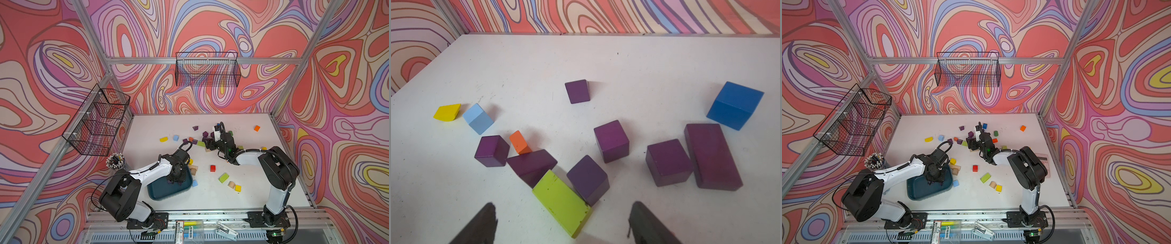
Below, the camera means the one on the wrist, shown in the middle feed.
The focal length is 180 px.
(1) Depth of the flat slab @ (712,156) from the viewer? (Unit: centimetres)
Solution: 19.0
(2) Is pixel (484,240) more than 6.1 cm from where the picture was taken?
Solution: Yes
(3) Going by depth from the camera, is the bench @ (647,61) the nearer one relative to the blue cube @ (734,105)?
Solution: No
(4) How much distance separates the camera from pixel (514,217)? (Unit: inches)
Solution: 7.9
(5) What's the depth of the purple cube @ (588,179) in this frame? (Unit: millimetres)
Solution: 180
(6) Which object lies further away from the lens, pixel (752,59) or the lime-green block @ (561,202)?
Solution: pixel (752,59)
